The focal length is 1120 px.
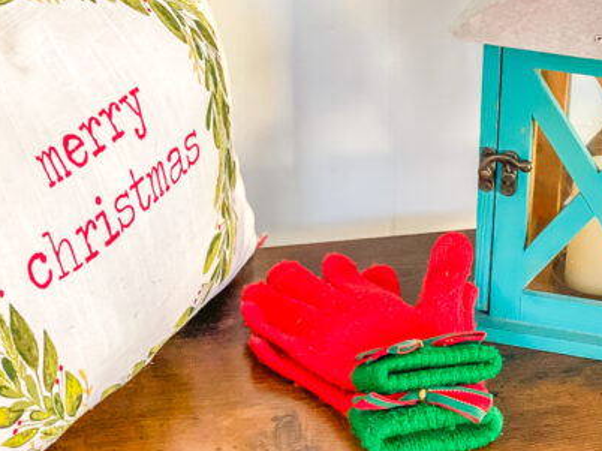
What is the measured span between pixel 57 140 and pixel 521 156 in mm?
350

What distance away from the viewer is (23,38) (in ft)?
2.47

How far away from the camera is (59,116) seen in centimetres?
75

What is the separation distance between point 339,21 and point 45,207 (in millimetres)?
473

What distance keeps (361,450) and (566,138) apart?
0.28m

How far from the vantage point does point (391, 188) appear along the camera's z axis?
120 centimetres

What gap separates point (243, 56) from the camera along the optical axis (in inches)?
44.2

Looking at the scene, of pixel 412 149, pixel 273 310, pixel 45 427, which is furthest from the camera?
pixel 412 149

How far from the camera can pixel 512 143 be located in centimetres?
86

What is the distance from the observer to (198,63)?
87 centimetres

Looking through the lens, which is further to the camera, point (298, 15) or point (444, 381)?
point (298, 15)

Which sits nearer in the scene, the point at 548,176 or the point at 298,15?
the point at 548,176

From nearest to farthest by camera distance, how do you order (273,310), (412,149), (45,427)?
(45,427)
(273,310)
(412,149)

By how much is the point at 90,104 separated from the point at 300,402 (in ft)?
0.93

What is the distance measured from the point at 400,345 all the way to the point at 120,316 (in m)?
0.20

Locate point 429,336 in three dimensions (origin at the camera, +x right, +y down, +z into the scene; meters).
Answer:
(0.10, 0.08, 0.85)

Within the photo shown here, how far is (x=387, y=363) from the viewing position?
802 mm

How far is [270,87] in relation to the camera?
3.73 ft

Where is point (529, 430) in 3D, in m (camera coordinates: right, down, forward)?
(0.17, 0.15, 0.83)

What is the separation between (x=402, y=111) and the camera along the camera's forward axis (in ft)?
3.82

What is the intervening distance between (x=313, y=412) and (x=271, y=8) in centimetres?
43

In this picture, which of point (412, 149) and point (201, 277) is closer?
point (201, 277)

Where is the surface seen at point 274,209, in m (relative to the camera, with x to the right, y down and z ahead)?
(-0.03, -0.02, 1.19)
